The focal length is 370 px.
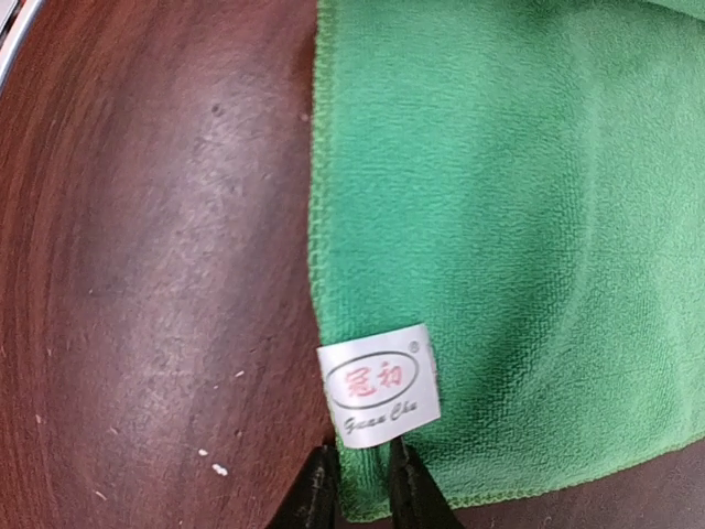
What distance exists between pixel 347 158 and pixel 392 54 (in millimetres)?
32

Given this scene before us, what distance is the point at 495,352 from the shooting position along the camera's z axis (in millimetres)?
91

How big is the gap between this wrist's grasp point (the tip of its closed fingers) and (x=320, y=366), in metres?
0.030

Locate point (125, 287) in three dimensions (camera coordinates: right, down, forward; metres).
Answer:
(-0.064, 0.007, 0.089)

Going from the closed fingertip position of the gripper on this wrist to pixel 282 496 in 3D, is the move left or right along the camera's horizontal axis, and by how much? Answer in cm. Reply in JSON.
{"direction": "left", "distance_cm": 2.4}

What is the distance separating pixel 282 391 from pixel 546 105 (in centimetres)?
10.9

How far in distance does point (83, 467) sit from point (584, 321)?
16.5 centimetres

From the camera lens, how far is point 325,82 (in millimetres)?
87

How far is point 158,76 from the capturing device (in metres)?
0.089

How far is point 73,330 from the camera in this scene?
88mm

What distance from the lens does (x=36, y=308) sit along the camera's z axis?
87mm

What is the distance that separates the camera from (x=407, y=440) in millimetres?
87

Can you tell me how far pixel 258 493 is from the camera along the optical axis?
0.093 metres

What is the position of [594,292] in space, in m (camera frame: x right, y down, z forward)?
(0.069, 0.009, 0.093)

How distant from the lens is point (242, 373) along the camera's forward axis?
0.302ft

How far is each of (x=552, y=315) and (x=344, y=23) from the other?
3.84 inches

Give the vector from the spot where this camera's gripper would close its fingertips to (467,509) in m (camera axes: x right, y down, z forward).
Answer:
(0.033, 0.023, 0.004)

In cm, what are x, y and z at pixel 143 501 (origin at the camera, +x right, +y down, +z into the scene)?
(-7.0, 7.8, 9.0)

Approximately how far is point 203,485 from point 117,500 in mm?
37

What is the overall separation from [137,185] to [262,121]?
0.039 metres

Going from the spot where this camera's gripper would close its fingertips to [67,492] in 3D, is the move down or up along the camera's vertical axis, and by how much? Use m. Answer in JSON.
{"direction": "down", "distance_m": 0.028}

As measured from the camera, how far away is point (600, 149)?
0.094 meters
